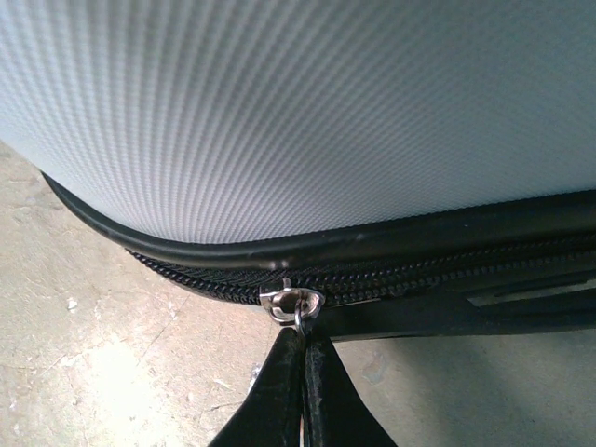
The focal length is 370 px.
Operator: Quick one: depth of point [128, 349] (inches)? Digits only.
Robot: 7.1
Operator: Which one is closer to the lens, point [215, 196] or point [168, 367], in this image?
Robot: point [215, 196]
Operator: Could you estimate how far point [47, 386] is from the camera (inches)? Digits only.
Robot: 6.9
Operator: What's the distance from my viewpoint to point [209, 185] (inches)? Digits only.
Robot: 2.9
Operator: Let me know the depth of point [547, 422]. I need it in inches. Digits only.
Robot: 6.2
